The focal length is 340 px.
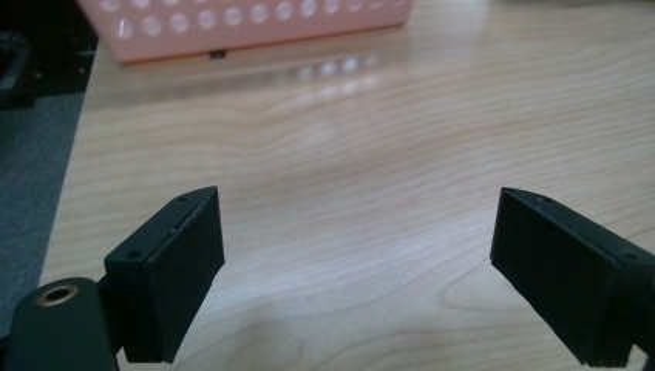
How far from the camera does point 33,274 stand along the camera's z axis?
0.821 meters

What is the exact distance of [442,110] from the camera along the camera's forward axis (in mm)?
188

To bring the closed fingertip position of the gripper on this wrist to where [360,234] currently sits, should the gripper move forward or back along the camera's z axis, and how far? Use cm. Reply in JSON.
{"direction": "forward", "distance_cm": 3.0}

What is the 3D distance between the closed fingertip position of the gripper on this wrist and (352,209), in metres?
0.037

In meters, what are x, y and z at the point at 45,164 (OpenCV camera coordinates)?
(-0.864, -0.065, 1.017)

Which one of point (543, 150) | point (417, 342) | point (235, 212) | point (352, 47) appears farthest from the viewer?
point (352, 47)

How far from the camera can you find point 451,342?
0.392 ft

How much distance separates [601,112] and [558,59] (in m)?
0.049

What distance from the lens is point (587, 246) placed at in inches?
2.51

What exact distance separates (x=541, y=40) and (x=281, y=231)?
222mm

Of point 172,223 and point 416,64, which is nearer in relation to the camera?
point 172,223

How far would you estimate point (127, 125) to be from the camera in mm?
178

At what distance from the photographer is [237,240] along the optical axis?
0.141 meters

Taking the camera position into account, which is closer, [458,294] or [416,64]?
[458,294]

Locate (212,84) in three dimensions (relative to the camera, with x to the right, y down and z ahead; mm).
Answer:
(-68, -60, 198)

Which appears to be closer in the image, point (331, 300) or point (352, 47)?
point (331, 300)

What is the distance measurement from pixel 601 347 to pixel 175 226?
0.088 m

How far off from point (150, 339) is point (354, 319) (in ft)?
0.251

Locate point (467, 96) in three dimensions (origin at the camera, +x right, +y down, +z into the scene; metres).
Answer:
(0.081, -0.052, 0.195)

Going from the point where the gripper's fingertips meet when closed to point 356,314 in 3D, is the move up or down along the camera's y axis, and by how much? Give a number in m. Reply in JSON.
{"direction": "down", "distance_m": 0.041}

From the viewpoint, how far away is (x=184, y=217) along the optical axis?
76 millimetres

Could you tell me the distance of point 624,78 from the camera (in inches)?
8.15

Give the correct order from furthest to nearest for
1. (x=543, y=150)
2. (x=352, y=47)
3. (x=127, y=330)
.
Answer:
(x=352, y=47) → (x=543, y=150) → (x=127, y=330)

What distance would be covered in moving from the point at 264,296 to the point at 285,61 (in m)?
0.147

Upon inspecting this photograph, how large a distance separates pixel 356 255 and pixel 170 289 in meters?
0.083

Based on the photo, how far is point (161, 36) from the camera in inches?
7.68

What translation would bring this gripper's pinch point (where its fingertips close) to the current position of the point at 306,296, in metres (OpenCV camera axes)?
(-0.018, 0.035, 0.015)
